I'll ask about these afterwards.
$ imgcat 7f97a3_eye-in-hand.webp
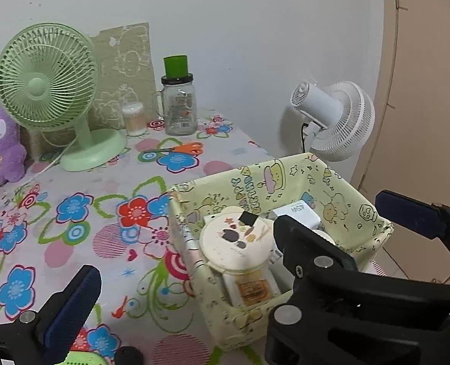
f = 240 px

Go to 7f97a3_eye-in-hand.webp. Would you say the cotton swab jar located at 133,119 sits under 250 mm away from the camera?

no

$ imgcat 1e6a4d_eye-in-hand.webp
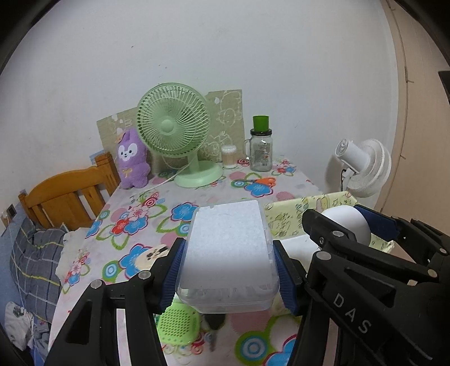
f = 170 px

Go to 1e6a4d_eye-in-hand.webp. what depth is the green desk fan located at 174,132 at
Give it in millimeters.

about 399 mm

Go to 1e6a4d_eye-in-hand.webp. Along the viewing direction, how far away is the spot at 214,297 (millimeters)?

about 78 mm

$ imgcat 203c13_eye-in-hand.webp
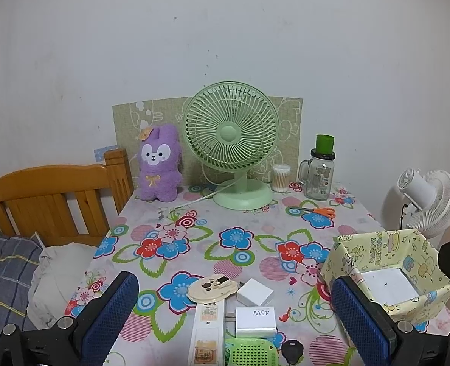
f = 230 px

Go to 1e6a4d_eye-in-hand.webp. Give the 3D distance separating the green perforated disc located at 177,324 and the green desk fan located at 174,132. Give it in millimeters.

about 407 mm

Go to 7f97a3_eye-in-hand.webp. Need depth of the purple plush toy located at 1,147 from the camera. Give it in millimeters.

about 357 mm

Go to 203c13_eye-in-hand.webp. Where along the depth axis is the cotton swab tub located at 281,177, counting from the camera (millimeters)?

about 679 mm

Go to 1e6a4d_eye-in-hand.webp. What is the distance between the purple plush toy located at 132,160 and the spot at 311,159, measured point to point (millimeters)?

about 762 mm

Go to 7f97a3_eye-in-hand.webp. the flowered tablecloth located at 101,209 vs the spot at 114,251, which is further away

the flowered tablecloth located at 101,209

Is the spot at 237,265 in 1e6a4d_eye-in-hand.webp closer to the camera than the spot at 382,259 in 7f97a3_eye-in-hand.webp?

yes

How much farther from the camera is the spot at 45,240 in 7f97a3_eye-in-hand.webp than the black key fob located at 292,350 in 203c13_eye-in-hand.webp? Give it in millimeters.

40 mm

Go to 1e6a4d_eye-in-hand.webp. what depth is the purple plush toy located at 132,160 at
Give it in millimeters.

about 533 mm

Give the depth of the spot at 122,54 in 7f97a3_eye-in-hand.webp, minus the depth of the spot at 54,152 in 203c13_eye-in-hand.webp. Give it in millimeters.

-185 mm

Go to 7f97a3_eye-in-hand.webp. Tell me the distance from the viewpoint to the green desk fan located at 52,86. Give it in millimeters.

about 284 mm

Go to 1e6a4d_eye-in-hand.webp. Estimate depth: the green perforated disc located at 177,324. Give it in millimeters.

about 197 mm

